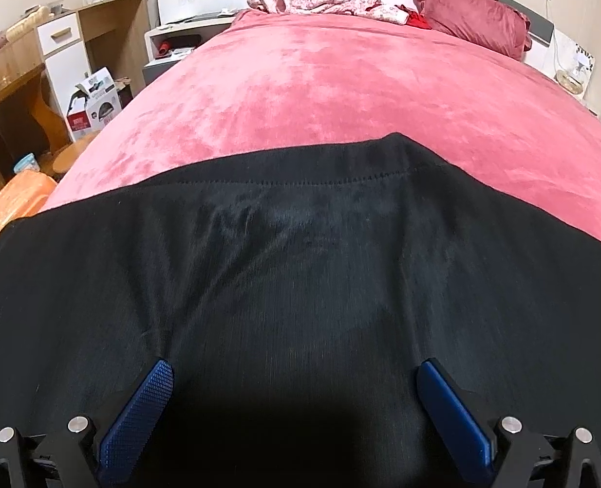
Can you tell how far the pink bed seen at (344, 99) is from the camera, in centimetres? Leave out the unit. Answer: 27.6
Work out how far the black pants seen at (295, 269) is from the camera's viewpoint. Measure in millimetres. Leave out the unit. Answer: 128
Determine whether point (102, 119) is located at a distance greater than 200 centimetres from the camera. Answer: Nope.
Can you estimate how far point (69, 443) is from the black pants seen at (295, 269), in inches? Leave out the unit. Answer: 4.2
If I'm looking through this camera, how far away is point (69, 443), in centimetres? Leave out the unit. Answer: 4.4
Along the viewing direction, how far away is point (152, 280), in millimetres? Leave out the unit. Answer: 120
